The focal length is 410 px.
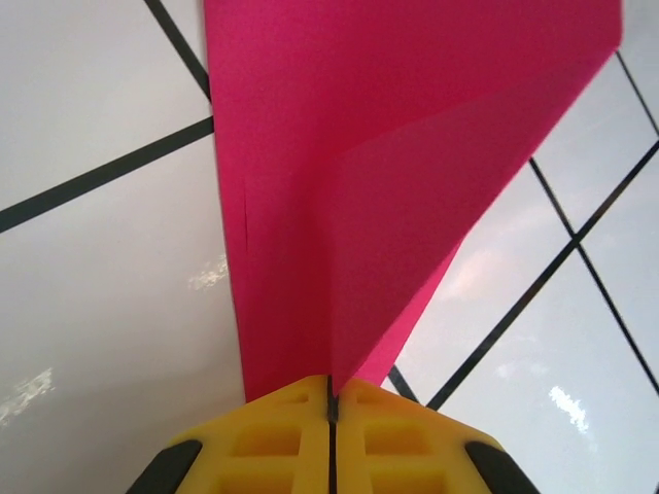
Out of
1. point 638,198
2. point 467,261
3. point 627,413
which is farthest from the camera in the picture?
point 638,198

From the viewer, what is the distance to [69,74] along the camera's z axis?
91 mm

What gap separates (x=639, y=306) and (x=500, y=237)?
86 mm

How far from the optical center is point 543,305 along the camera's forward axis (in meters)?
0.148

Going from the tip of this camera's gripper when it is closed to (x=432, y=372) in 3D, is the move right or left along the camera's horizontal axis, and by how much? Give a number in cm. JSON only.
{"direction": "right", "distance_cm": 3.0}

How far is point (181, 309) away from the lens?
0.094 metres

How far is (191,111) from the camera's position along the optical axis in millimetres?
102

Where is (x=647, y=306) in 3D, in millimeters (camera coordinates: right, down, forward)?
(141, 25, 178)

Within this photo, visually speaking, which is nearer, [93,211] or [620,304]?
[93,211]

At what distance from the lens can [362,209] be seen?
93 millimetres

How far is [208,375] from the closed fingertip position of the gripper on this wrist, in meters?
0.029

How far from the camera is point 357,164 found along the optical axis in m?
0.101

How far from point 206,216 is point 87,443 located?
5.4cm

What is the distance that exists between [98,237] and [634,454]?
0.661ft

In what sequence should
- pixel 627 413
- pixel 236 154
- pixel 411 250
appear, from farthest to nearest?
1. pixel 627 413
2. pixel 236 154
3. pixel 411 250

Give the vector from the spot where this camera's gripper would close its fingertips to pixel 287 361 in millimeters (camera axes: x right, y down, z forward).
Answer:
(-11, -6, 8)

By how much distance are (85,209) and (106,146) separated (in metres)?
0.015

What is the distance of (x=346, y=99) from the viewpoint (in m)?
0.116

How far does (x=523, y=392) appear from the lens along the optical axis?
0.137 m

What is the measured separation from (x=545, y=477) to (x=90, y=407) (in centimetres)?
13.9

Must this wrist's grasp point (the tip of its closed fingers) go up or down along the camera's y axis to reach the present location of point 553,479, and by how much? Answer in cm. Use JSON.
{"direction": "down", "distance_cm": 4.4}

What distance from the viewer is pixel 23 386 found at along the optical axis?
0.259ft

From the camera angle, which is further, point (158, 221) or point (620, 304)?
point (620, 304)

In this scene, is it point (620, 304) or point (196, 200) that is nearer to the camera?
point (196, 200)

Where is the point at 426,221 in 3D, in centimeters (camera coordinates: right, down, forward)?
(1.9, -0.5, 7.8)

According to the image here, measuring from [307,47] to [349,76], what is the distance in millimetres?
15

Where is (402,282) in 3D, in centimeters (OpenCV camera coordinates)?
(1.5, 0.6, 8.0)
